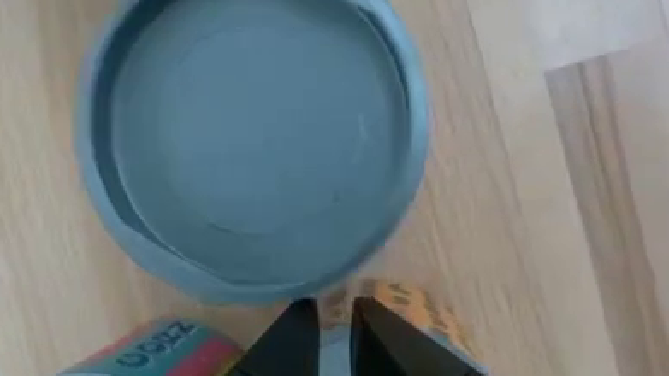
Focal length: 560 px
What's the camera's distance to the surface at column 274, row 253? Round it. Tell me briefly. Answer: 4 in from the camera.
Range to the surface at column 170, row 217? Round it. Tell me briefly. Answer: The depth is 4 in.
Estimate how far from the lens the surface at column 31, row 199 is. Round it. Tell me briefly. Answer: The depth is 7 in.
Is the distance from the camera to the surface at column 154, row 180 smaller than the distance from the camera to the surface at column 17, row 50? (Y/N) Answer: Y
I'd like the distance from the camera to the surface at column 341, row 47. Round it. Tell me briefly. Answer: About 4 in.
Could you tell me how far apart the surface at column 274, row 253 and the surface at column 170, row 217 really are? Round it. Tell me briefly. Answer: About 1 in, straight-line.
